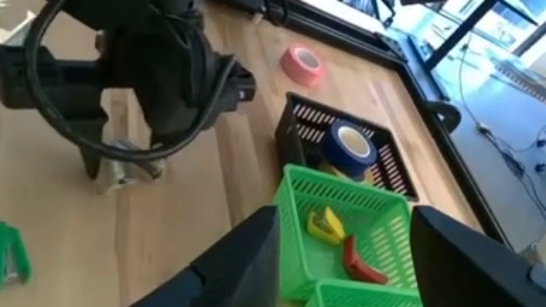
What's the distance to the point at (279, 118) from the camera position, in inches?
21.8in
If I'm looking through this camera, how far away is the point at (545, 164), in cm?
340.9cm
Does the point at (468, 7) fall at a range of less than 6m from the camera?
yes
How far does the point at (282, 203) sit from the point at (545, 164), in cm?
367.8cm
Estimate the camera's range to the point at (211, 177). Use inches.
17.1in
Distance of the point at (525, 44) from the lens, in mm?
4369mm
